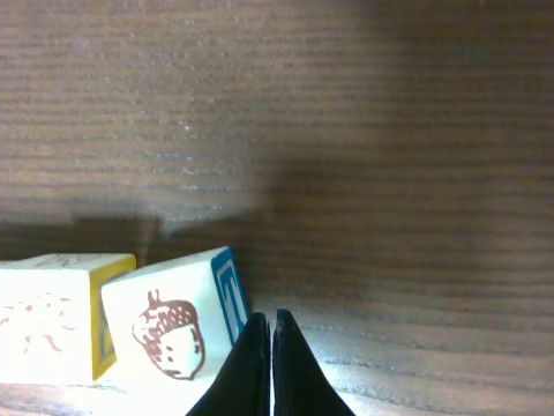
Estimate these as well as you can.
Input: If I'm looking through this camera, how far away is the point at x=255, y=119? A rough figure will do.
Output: 12cm
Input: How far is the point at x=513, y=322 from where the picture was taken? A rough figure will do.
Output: 12cm
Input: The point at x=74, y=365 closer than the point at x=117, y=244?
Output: Yes
